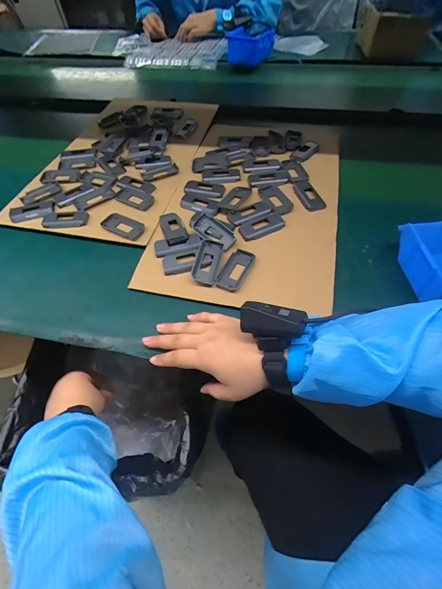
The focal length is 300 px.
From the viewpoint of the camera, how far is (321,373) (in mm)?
303

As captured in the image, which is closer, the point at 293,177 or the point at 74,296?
the point at 74,296

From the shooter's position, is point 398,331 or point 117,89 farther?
point 117,89

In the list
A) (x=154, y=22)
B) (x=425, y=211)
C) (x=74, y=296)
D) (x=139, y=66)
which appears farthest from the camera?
(x=154, y=22)

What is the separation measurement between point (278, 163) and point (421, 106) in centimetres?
41.7

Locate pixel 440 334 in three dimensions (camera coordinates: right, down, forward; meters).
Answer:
(0.202, 0.036, 0.279)

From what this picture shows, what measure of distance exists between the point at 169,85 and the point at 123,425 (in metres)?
1.126

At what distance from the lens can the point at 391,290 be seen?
1.429 ft

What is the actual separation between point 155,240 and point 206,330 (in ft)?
0.639

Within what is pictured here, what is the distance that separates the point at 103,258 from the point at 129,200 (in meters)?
0.137

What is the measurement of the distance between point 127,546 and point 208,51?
131.4 centimetres

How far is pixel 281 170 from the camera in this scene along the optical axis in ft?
1.939

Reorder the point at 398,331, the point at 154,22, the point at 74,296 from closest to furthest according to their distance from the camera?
the point at 398,331 < the point at 74,296 < the point at 154,22

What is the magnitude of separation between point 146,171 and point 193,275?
11.75 inches

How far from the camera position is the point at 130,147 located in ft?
2.225

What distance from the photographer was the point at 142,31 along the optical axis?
1.160 metres

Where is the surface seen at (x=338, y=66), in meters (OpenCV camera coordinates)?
(0.322, -0.623, 0.827)

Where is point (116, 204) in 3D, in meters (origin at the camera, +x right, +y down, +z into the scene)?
(-0.190, -0.164, 0.551)

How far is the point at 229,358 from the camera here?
1.144ft

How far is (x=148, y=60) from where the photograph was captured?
1.003 m

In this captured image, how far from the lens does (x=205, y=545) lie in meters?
0.834

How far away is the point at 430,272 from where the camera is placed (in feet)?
1.254

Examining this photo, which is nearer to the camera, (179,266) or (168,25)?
(179,266)
